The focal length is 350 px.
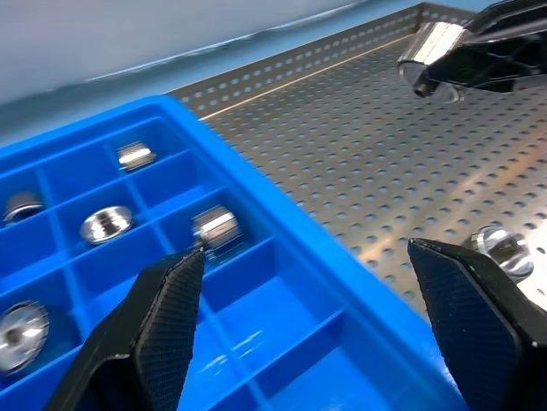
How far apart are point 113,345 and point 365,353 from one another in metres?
0.123

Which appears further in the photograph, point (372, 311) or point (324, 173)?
point (324, 173)

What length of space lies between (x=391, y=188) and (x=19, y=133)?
39.3 cm

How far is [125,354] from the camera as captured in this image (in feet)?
0.197

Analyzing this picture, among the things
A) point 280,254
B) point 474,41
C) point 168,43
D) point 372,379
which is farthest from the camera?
point 168,43

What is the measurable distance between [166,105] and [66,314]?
17.3cm

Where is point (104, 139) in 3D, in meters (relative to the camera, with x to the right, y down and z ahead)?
(-0.132, -0.052, 0.272)

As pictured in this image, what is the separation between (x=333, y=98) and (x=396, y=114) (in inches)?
2.96

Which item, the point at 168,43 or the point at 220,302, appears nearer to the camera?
the point at 220,302

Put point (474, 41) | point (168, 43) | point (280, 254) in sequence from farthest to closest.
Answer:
point (168, 43)
point (280, 254)
point (474, 41)

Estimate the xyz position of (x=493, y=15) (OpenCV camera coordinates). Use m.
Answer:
(0.090, -0.078, 0.141)

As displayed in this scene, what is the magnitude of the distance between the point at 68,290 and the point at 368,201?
0.694ft

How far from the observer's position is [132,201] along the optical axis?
9.73 inches

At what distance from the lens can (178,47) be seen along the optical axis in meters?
0.489

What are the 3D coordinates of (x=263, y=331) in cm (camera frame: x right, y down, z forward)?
(-0.5, 6.9, 19.0)

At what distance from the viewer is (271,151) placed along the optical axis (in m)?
0.330

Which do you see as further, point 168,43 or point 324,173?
point 168,43

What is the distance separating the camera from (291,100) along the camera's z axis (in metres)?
0.407

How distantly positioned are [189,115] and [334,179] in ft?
0.423

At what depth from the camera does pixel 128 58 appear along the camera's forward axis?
467 millimetres

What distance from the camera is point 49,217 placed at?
22.6 cm

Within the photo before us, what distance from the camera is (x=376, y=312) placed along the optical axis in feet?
0.455

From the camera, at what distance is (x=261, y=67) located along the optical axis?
406mm
